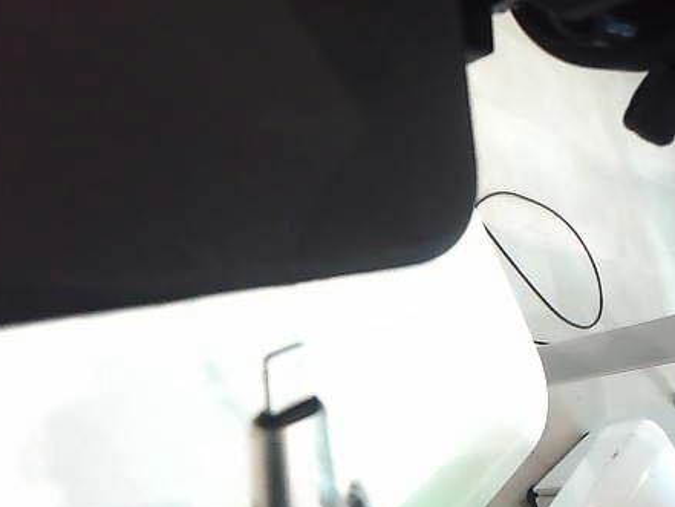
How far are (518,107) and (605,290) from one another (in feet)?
1.997

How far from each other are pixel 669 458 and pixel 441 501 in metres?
0.138

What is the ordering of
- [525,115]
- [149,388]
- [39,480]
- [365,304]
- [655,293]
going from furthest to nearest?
[655,293] → [525,115] → [365,304] → [149,388] → [39,480]

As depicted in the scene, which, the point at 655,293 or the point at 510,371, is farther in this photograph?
the point at 655,293

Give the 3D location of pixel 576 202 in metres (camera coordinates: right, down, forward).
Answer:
(0.739, -0.156, 2.108)

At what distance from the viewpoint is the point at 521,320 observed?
1.473 ft

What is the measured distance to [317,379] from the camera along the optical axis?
32.2cm

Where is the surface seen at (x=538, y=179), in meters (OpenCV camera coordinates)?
(0.583, -0.214, 1.984)

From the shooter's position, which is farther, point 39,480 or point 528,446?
point 528,446

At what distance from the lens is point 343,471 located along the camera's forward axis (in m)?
0.314

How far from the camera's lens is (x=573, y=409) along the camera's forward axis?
5.458ft

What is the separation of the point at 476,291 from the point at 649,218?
2.332 metres

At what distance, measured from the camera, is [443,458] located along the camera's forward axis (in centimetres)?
36.0

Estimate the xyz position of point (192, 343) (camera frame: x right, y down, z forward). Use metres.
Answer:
(-0.058, 0.036, 0.283)

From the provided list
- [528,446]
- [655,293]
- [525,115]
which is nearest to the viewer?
[528,446]

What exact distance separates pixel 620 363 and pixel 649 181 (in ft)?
5.934

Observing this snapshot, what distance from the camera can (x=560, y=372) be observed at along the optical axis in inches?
44.54

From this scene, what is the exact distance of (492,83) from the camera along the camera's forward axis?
77.61 inches

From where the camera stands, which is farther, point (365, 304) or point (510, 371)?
point (510, 371)

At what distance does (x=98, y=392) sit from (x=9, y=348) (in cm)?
3.3

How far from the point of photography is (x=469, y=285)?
1.389ft

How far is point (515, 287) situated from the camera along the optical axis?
1720mm

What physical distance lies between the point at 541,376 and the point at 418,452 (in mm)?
134
